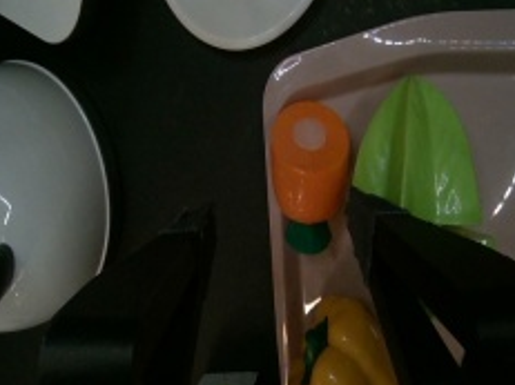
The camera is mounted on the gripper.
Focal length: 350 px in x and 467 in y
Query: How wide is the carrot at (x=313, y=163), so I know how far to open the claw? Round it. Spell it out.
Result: Three centimetres
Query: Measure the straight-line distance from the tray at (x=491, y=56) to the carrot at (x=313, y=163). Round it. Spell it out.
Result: Eight centimetres
